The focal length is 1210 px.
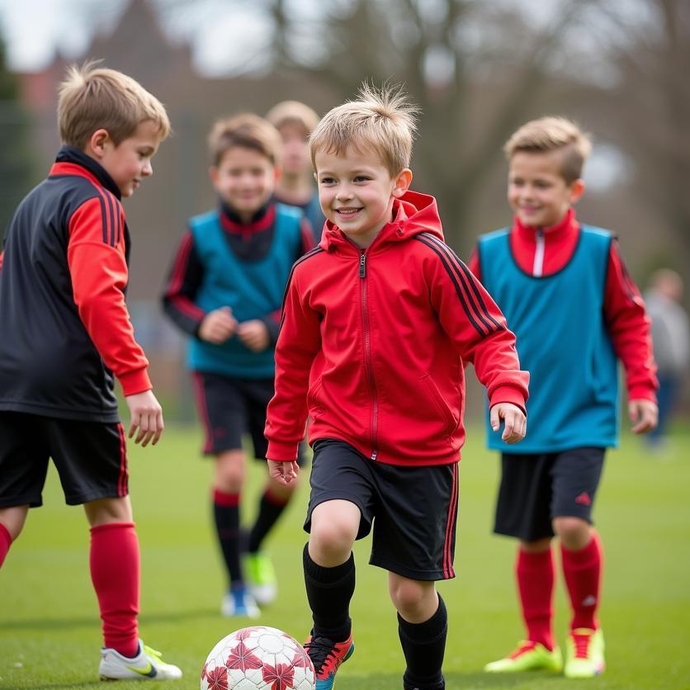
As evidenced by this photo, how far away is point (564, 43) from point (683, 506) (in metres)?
16.5

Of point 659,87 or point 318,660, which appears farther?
point 659,87

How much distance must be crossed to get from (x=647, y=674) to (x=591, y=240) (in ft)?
5.73

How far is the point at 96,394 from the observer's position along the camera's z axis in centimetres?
404

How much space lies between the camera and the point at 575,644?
4.83m

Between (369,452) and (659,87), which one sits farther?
(659,87)

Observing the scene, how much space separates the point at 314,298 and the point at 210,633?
2.12m

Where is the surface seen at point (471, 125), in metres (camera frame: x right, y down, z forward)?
(3.58, -6.22, 34.22)

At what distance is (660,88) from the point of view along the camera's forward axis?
2708 cm

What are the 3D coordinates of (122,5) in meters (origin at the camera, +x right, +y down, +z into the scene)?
(-4.50, -6.87, 24.48)

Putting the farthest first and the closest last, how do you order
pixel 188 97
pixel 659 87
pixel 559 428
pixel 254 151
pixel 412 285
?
1. pixel 188 97
2. pixel 659 87
3. pixel 254 151
4. pixel 559 428
5. pixel 412 285

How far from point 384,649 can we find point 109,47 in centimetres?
2386

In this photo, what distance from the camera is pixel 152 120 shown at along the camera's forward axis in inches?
168

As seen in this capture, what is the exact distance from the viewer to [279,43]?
2506 centimetres

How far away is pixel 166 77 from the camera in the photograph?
122ft

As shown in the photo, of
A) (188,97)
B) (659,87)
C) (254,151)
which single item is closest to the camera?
(254,151)

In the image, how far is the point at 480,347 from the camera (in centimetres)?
356

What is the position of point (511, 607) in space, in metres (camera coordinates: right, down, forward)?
(0.86, 1.35, 6.20)

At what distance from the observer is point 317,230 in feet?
21.1

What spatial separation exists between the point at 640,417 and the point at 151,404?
2.12 metres

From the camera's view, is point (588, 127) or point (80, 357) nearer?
point (80, 357)

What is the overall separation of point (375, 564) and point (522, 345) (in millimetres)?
1637

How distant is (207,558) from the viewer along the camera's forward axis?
761 centimetres
